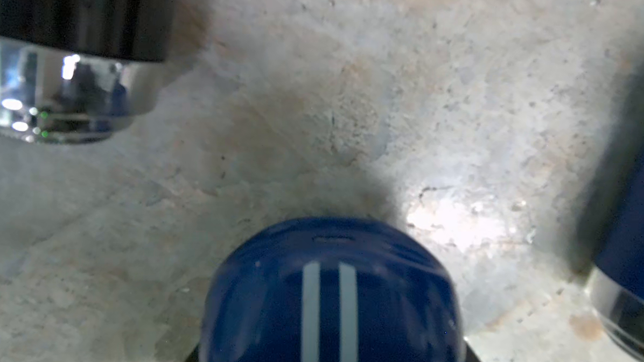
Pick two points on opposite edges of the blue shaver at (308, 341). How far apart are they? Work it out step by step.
Actual size: about 5.3 cm
Opposite edges: (200, 341), (463, 341)
Size in pixels = 463 - 200 = 263 px
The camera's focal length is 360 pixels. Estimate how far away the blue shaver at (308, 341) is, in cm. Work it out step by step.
Distance from the camera = focal length * actual size / size in pixels = 360 * 5.3 / 263 = 7.3 cm
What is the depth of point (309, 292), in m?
0.07
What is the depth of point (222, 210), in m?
0.09
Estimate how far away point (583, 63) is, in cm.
9.0
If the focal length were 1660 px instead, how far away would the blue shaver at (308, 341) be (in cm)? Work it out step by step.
Distance from the camera = focal length * actual size / size in pixels = 1660 * 5.3 / 263 = 33.5 cm
